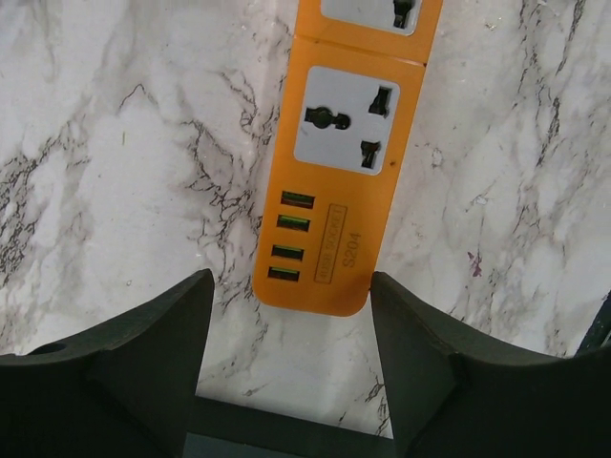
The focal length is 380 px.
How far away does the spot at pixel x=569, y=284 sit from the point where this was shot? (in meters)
0.193
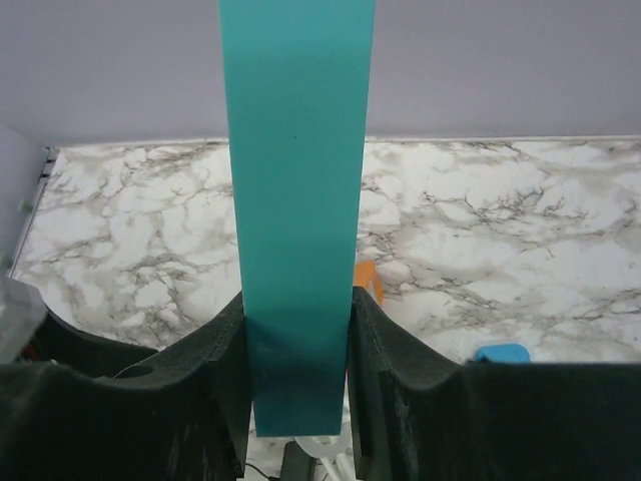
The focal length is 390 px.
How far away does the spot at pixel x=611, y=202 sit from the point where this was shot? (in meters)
0.477
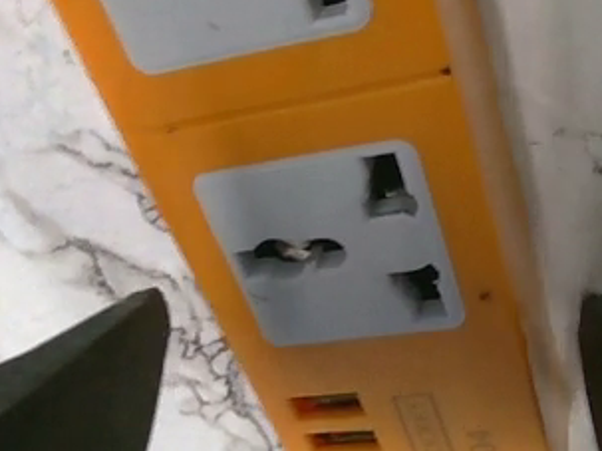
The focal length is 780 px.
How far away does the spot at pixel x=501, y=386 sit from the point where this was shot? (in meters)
0.124
